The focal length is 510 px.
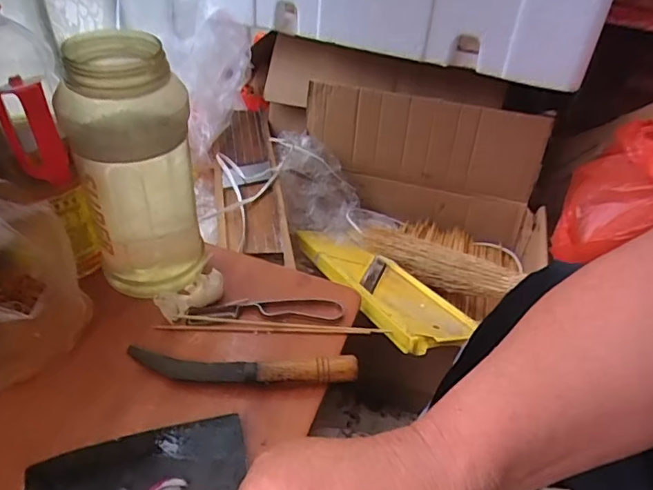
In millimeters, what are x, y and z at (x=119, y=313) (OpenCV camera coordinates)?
(-219, 73, 540)

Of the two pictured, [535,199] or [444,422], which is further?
[535,199]

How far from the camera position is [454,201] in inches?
34.06

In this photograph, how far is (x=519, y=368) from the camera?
0.792 feet

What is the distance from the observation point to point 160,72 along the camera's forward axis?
421 millimetres

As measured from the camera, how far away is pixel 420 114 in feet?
2.664

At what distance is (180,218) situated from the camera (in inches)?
20.23

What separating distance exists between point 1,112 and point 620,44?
118.0 cm

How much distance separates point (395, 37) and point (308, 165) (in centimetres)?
30.7

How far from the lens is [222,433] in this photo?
44.0cm

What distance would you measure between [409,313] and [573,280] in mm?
316

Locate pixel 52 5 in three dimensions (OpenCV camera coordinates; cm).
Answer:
(-34.0, -29.8, 63.4)

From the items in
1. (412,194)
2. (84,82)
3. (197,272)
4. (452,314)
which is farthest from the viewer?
(412,194)

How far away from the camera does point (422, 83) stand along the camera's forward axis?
77.8cm

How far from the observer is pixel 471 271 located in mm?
672

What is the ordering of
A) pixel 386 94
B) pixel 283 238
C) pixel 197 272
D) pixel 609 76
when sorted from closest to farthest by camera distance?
pixel 197 272 < pixel 283 238 < pixel 386 94 < pixel 609 76

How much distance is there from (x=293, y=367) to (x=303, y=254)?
321 millimetres

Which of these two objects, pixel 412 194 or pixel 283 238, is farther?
pixel 412 194

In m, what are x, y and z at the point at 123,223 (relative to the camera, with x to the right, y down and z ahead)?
(-0.191, -0.020, 0.480)

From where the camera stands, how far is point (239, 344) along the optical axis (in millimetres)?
531

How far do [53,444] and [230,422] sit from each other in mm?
147

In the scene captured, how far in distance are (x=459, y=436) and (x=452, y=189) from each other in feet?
2.238

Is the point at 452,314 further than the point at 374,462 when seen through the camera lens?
Yes
